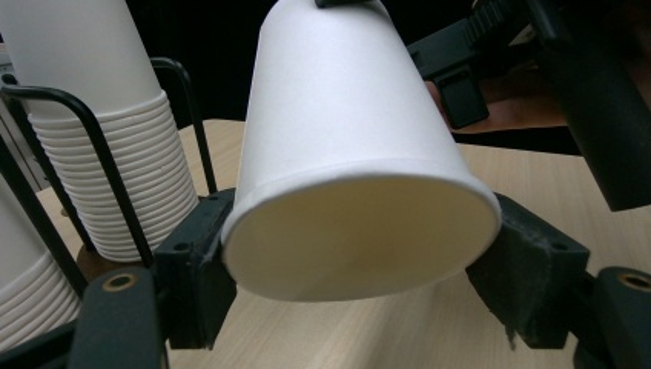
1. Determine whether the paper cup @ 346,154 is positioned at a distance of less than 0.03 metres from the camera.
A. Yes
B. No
B.
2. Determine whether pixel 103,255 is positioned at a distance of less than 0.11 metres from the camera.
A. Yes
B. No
B.
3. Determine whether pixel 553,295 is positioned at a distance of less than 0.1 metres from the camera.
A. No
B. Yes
B.
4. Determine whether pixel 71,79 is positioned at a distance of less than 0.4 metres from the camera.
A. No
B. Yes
B.
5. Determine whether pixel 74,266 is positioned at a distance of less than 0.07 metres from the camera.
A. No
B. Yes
A.
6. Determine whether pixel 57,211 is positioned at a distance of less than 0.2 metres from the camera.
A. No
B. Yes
A.
